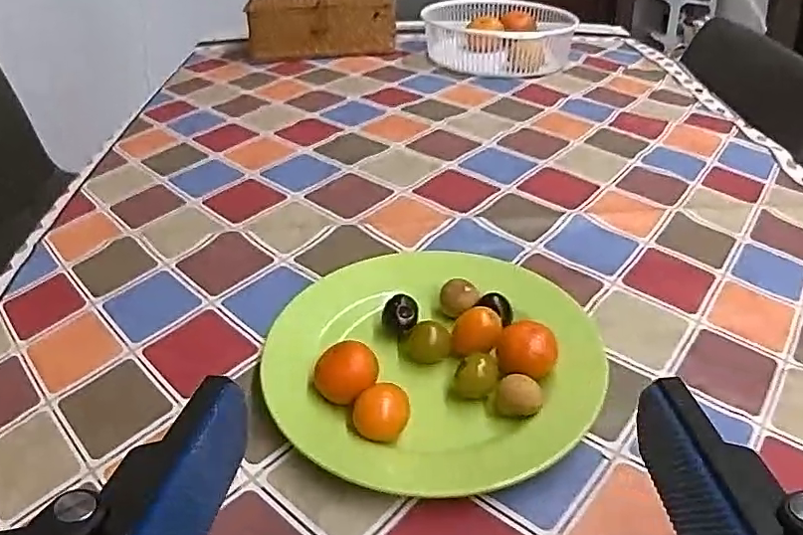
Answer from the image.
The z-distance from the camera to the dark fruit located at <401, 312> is 40.8 cm.
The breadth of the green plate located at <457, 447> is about 21.7 cm.
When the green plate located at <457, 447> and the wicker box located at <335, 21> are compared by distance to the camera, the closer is the green plate.
